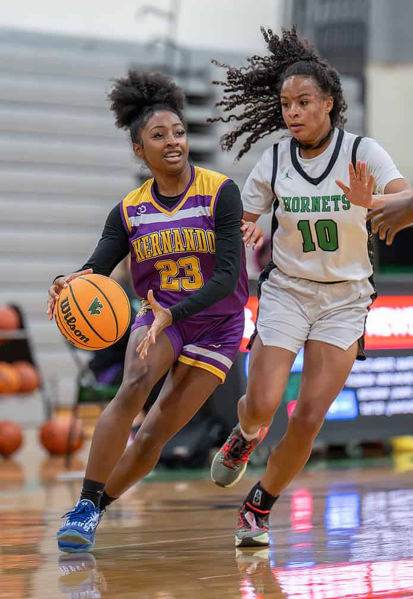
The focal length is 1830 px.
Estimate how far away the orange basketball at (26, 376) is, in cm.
1779.7
